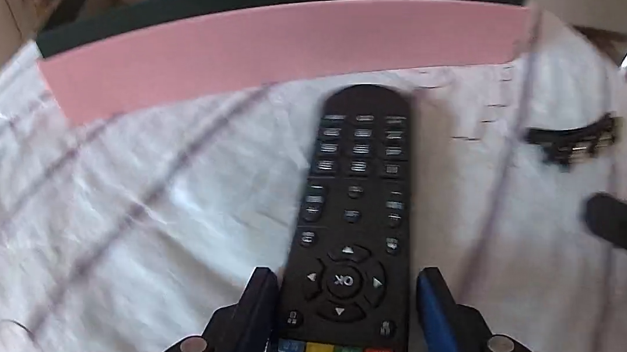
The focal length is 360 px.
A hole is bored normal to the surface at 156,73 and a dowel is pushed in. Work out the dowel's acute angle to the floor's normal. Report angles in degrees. 88 degrees
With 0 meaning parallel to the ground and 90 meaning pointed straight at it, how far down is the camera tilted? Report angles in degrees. 53 degrees
